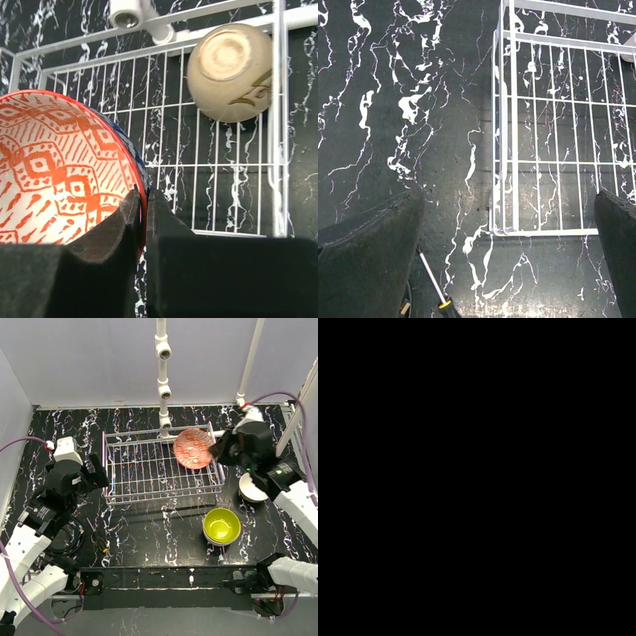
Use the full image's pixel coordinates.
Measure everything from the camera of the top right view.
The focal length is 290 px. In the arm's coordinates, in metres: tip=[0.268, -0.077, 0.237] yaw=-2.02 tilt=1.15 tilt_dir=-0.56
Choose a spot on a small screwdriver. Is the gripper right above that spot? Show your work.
Small screwdriver: at (436, 288)
Spot straight below the gripper: (469, 221)
Error right in the image ≈ -0.035 m
Error up in the image ≈ -0.077 m
Image right, in the arm's axes = (cos(yaw), sin(yaw)) = (cos(-2.02), sin(-2.02)) = (-0.434, -0.901)
Image up, in the arm's axes = (-sin(yaw), cos(yaw)) = (0.901, -0.434)
Move = error right × image right + error up × image up = -0.035 × (-0.434, -0.901) + (-0.077) × (0.901, -0.434) = (-0.054, 0.065) m
Goal = tip + move = (0.268, -0.077) + (-0.054, 0.065) = (0.214, -0.012) m
Length of the move = √((-0.054)² + 0.065²) = 0.085 m
Lined up (within 0.02 m)? 0.085 ≥ 0.02, so no
